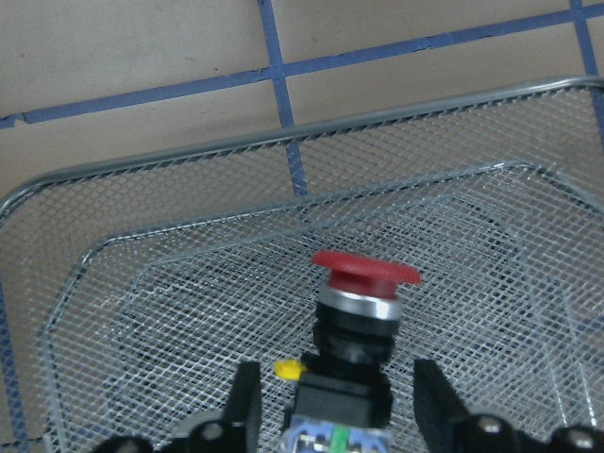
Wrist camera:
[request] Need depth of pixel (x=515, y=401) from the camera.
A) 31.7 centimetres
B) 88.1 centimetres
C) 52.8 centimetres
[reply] A
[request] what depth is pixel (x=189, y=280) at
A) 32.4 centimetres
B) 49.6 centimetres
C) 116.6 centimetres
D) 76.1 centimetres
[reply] A
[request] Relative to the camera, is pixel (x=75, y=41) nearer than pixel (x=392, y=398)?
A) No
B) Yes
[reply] A
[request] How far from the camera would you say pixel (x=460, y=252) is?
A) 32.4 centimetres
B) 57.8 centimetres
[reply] A
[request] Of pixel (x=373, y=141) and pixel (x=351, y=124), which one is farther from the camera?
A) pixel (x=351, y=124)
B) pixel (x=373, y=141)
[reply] B
